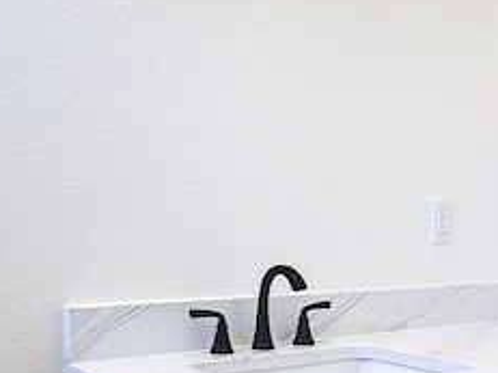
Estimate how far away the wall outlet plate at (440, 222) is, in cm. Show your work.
Endpoints: (442, 199), (442, 245)
Real size ~ 11.7 cm
Apparent size = 245 - 199 = 46 px
Focal length ~ 720 px
Depth = focal length * real size / apparent size = 720 * 11.7 / 46 = 183.1 cm
